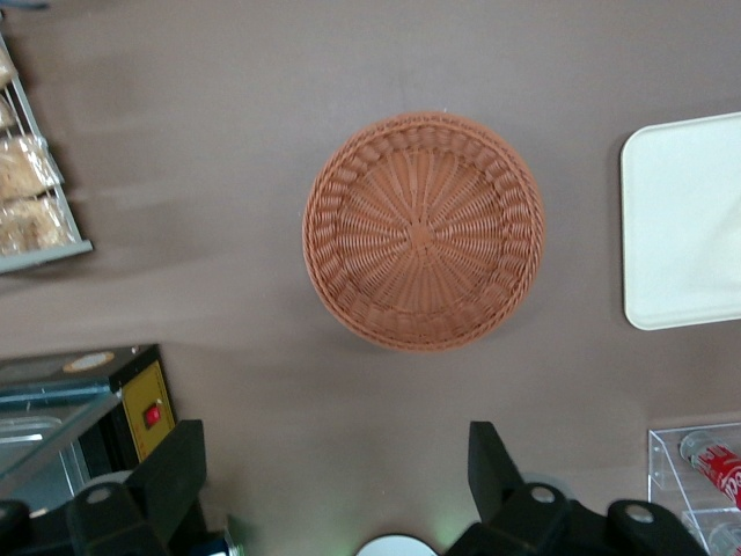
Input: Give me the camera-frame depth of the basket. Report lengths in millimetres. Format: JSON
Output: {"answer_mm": 581}
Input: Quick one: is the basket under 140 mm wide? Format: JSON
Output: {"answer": false}
